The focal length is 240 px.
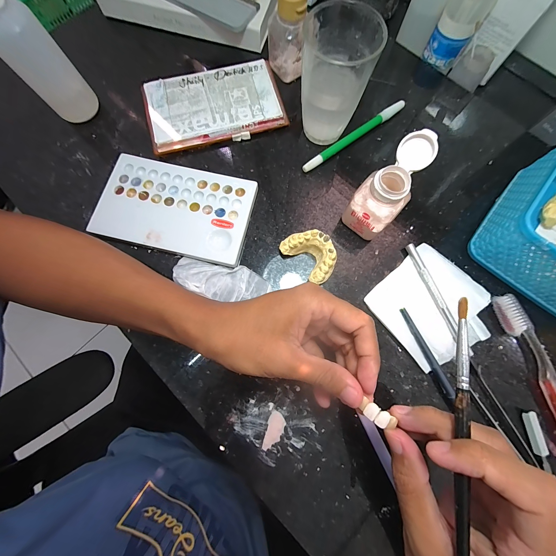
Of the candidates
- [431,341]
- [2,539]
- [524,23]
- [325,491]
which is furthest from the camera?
[524,23]

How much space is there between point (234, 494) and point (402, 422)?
0.342m

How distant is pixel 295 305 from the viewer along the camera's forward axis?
0.544ft

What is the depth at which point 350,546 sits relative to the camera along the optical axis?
0.629ft

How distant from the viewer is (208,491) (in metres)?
0.331

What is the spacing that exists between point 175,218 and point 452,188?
0.299 m

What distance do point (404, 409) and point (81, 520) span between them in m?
0.248

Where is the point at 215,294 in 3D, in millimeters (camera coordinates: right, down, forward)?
(-62, 17, 235)

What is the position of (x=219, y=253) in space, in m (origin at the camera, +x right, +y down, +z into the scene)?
(-0.059, -0.025, 0.239)

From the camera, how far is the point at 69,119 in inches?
10.49

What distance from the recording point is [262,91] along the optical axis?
0.272 metres

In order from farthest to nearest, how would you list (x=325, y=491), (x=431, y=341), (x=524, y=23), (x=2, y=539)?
(x=524, y=23), (x=431, y=341), (x=325, y=491), (x=2, y=539)

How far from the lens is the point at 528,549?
0.103 metres

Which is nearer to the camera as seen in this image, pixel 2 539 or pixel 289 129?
pixel 2 539

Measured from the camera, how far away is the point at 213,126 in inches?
10.37

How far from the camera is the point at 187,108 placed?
0.267 meters

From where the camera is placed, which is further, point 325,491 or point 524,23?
point 524,23

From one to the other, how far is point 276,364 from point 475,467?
0.356 ft

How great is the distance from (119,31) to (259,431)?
508 mm

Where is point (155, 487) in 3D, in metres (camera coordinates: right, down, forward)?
(-0.128, 0.219, 0.250)

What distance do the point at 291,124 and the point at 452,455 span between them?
319mm

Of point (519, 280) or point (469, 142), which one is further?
point (469, 142)

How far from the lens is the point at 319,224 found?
0.832 ft
